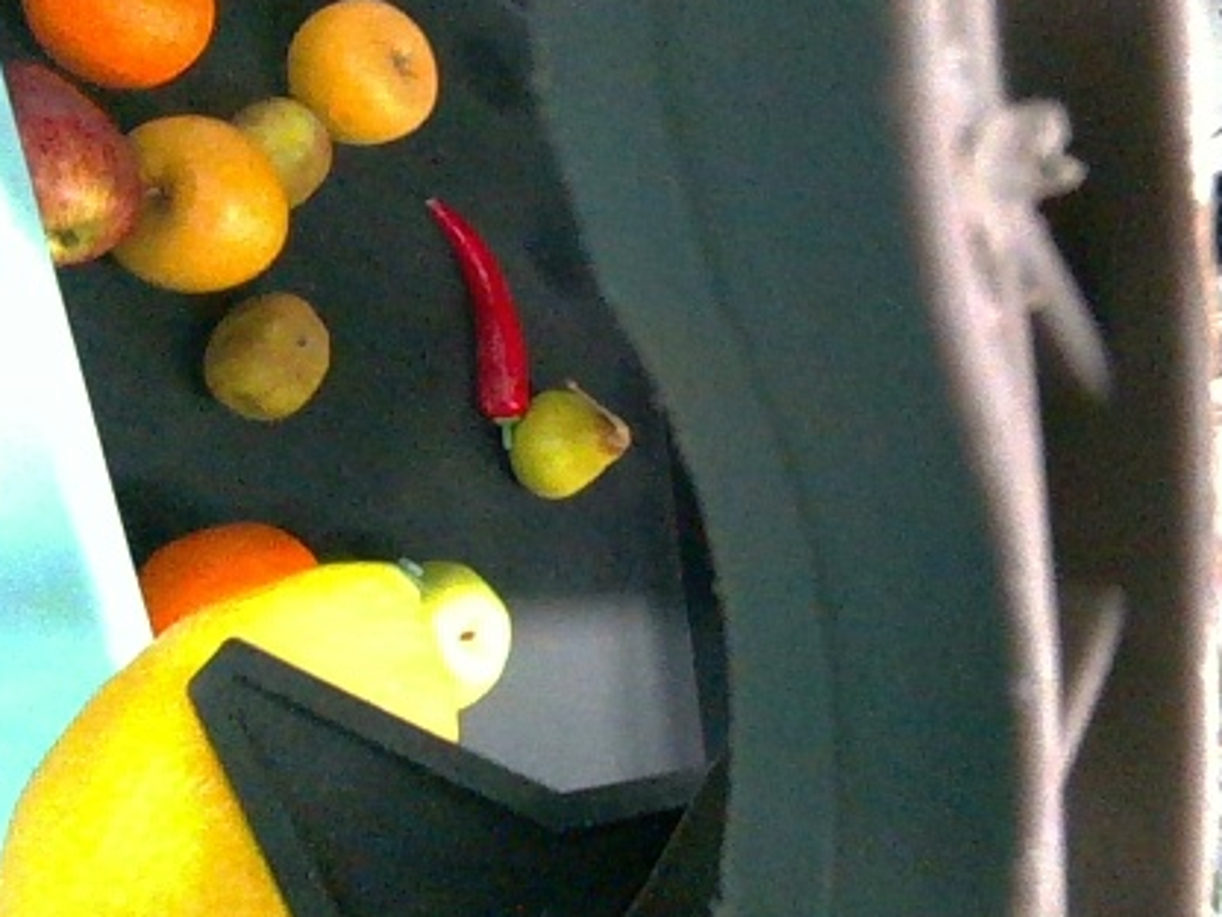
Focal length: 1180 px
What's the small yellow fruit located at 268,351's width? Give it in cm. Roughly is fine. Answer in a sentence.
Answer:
The small yellow fruit located at 268,351 has a width of 6 cm.
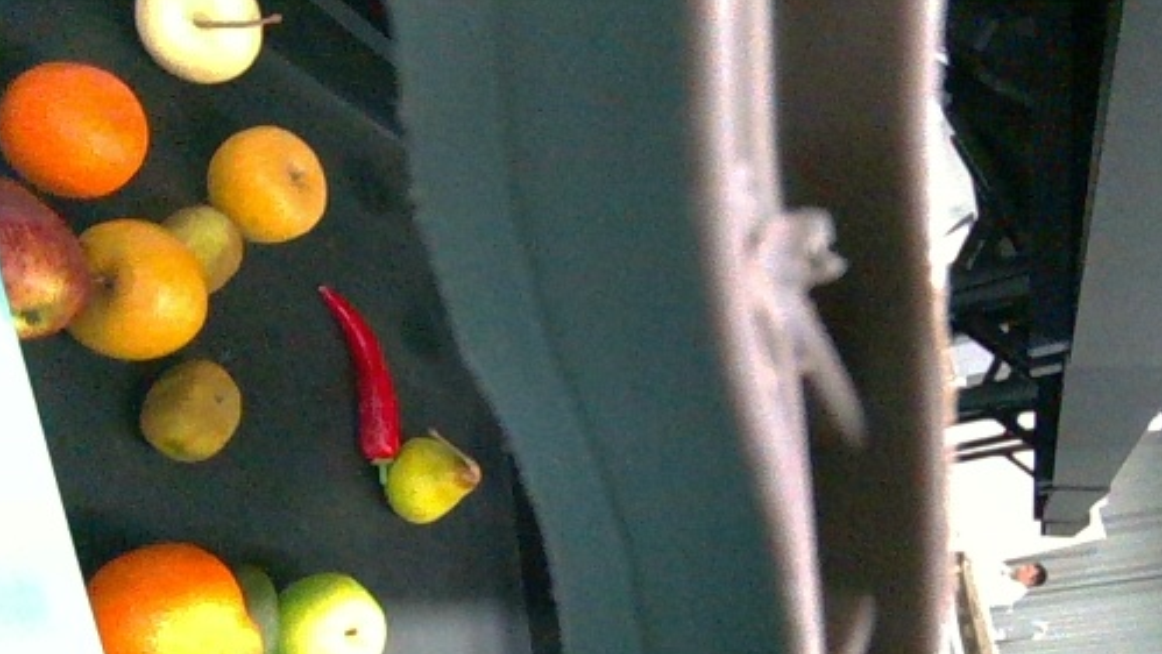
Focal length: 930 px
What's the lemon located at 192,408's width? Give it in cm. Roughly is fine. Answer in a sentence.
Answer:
The lemon located at 192,408 has a width of 5 cm.
